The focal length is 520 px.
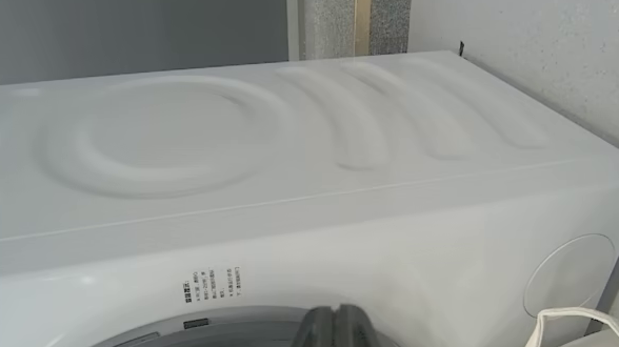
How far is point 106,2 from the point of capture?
3.598ft

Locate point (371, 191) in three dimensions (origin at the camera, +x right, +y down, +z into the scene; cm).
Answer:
(5.2, 1.6, 44.8)

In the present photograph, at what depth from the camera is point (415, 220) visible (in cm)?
44.6

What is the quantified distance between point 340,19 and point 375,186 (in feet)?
2.27

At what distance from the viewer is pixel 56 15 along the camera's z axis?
1.08 m

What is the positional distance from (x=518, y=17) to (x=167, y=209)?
22.27 inches

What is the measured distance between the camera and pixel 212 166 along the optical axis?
48.0cm

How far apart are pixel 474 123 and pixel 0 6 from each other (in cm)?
93.7

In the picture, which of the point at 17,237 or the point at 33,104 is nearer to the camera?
the point at 17,237

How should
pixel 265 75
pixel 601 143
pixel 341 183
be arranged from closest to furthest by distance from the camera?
pixel 341 183 → pixel 601 143 → pixel 265 75

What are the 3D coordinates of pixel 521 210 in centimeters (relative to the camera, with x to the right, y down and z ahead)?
(19.5, 3.4, 46.9)

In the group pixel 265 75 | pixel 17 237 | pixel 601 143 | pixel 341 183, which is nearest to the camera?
pixel 17 237

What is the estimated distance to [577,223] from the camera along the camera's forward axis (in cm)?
49.8

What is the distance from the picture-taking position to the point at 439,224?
453 millimetres

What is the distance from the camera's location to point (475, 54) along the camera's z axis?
85.1 centimetres

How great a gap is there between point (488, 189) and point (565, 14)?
31.3 centimetres

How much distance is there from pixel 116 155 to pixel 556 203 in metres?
0.41

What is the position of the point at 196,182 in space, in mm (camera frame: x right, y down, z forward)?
(-98, 9, 457)

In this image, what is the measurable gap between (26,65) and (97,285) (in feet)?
2.83

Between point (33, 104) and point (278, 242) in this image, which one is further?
point (33, 104)

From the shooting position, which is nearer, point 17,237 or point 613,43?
point 17,237

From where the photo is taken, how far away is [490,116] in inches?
23.71

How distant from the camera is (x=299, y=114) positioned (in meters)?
0.59
